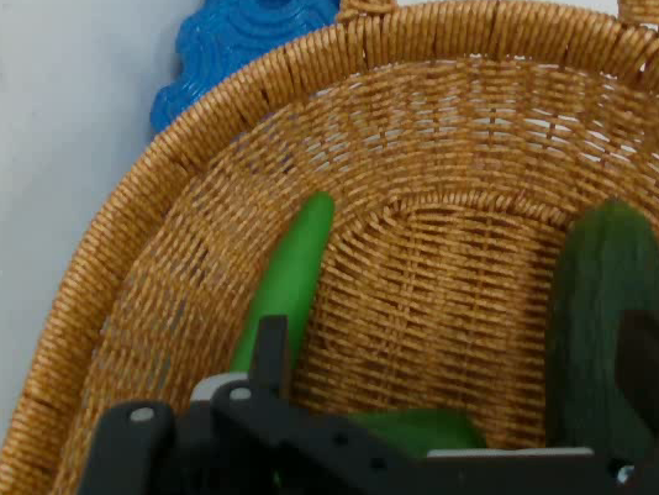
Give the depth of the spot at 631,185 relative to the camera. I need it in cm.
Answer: 28.2
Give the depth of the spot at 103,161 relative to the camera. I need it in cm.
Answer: 42.5
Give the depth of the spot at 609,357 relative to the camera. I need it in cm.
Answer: 23.6
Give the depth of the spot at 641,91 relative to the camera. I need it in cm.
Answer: 26.2
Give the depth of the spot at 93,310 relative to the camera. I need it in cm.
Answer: 26.2
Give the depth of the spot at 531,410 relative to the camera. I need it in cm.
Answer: 27.3
